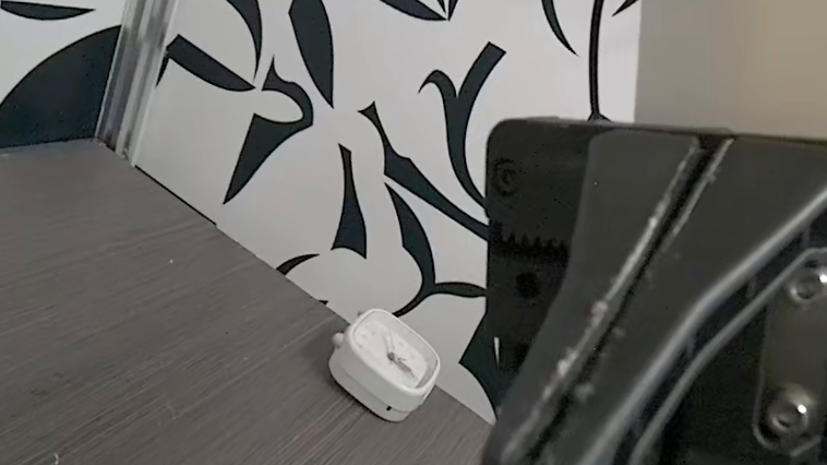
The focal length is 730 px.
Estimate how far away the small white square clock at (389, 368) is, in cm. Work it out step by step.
True span ≈ 9.2 cm
Edge pixels: (345, 330), (424, 398)
Span in pixels = sqrt((424 - 345)^2 + (398 - 330)^2) = 104 px
Distance = focal length * true span / span in pixels = 730 * 9.2 / 104 = 64.6 cm
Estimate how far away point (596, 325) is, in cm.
9.2
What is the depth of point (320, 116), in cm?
78.5
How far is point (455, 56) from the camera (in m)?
0.721
